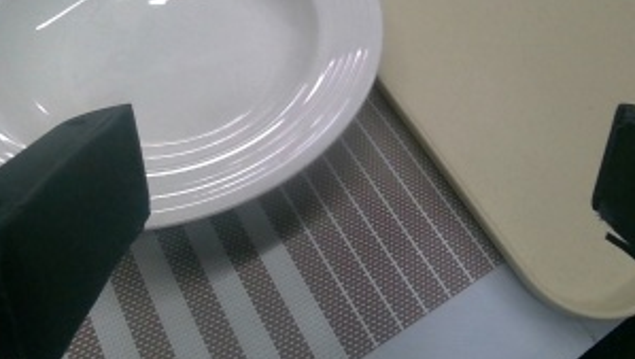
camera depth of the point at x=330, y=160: 218 millimetres.
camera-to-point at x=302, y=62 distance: 223 millimetres.
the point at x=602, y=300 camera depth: 193 millimetres.
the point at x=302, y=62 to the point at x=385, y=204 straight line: 79 millimetres.
